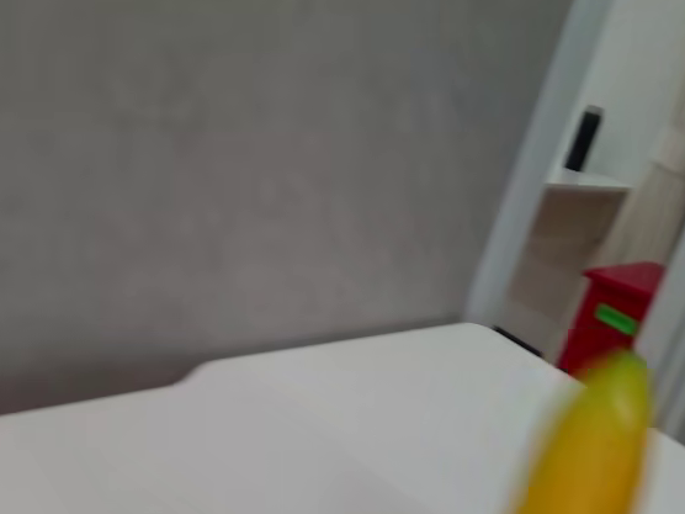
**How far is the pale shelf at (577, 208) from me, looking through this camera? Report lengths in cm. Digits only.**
229.4

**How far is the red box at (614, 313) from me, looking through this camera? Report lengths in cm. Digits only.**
178.1

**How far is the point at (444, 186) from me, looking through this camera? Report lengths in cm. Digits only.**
75.0

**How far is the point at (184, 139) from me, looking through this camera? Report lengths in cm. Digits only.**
51.2

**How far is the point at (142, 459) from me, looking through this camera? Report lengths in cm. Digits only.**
47.1

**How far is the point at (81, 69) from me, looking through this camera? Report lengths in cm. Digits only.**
43.9

